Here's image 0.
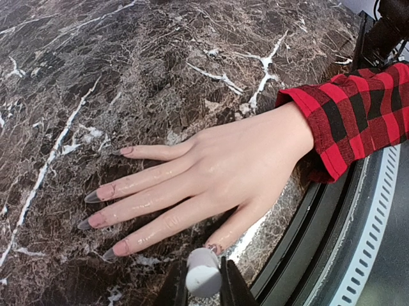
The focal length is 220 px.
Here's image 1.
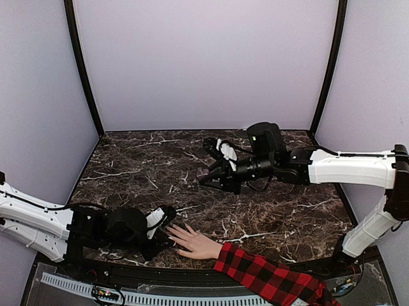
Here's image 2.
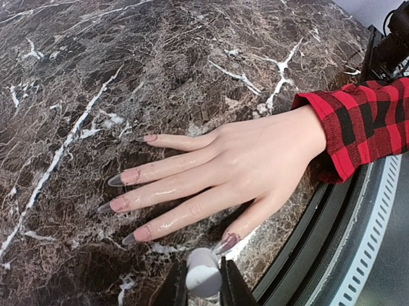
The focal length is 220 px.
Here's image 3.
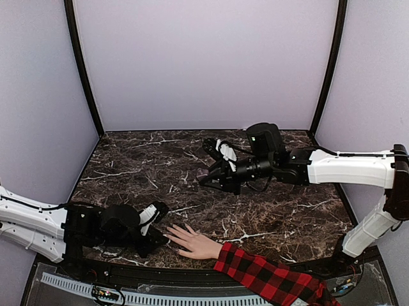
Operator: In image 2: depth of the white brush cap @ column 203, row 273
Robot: About 80 millimeters.
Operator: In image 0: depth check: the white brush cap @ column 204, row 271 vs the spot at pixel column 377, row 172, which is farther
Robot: The spot at pixel column 377, row 172 sits farther back.
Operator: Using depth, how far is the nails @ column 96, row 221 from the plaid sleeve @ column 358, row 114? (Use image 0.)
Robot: Best guess: 253 millimeters.
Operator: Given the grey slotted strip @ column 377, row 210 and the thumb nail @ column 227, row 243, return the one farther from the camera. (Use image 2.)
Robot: The more distant is the grey slotted strip.
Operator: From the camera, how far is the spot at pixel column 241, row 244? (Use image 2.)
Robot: I'd estimate 173 millimeters.
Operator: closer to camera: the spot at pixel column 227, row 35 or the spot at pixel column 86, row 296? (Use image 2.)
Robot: The spot at pixel column 86, row 296 is nearer the lens.
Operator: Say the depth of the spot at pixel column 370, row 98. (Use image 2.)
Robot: It's about 210 millimeters away.
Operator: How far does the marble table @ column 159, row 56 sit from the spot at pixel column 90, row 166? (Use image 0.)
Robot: That's roughly 142 millimeters.
